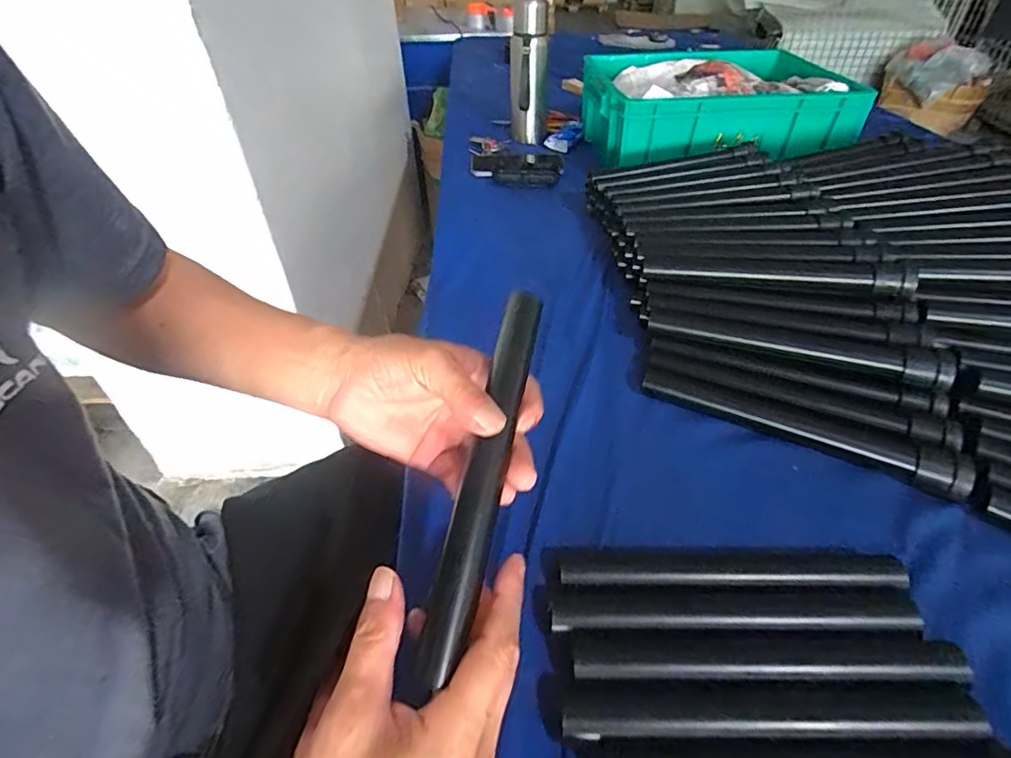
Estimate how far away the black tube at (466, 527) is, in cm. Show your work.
Edges: (537, 296), (418, 707)
True size ~ 26.2 cm
Size in pixels = sqrt((537 - 418)**2 + (707 - 296)**2) = 428 px
Focal length ~ 510 px
Distance = focal length * true size / size in pixels = 510 * 26.2 / 428 = 31.2 cm
